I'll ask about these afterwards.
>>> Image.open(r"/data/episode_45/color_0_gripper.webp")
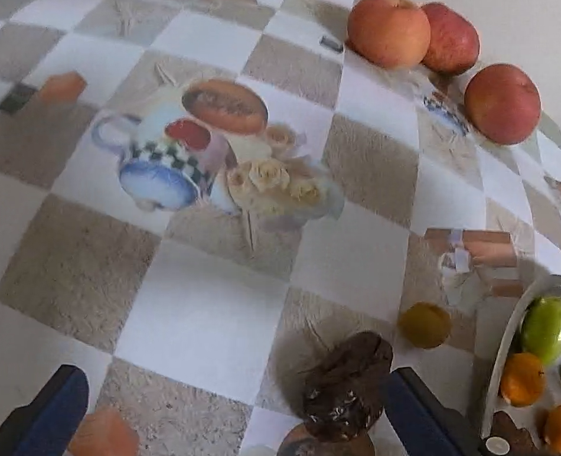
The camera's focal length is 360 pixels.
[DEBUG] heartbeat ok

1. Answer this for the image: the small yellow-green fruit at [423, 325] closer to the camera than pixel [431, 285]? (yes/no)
yes
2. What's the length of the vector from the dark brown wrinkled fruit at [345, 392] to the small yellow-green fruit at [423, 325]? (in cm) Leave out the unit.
6.2
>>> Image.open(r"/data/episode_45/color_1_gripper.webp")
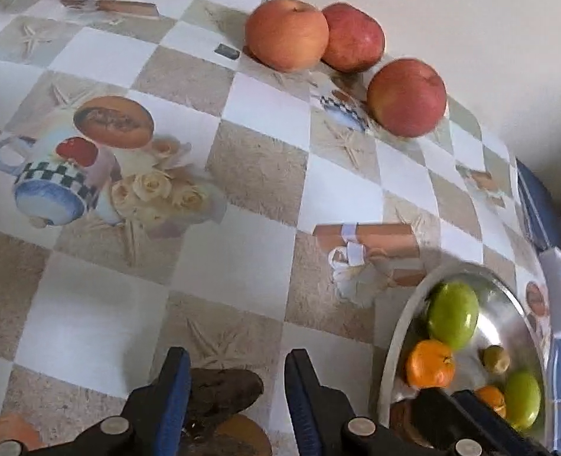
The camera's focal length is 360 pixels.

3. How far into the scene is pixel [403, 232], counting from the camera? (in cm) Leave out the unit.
26.8
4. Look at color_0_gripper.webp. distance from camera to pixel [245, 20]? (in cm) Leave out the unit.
25.7
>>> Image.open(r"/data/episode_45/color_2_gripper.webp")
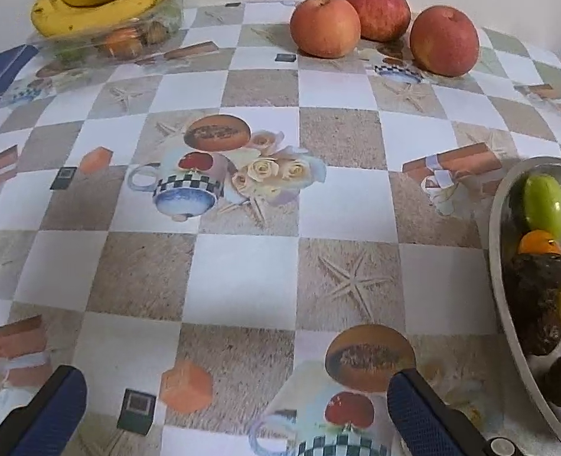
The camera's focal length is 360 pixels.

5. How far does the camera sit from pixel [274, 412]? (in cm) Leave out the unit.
17.2
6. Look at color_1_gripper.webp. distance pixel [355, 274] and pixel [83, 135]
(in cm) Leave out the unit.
19.4
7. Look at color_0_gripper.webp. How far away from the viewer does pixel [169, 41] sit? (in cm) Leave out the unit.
22.2
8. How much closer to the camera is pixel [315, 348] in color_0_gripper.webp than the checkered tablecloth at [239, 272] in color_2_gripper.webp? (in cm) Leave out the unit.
5.0
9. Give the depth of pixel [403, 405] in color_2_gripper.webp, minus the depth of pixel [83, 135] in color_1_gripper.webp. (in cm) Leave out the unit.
-9.3
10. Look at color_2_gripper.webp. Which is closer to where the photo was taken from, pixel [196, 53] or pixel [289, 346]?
pixel [289, 346]
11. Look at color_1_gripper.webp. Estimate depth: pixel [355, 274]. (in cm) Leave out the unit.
23.6
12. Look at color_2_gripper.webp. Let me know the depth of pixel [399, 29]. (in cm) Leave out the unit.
35.2
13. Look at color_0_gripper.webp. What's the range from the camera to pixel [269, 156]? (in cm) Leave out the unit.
20.4
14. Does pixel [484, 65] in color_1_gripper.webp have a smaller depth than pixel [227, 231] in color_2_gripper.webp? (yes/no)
no
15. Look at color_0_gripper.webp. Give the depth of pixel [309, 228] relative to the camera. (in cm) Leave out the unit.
19.3
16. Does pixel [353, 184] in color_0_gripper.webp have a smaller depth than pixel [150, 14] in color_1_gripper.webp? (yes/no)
yes
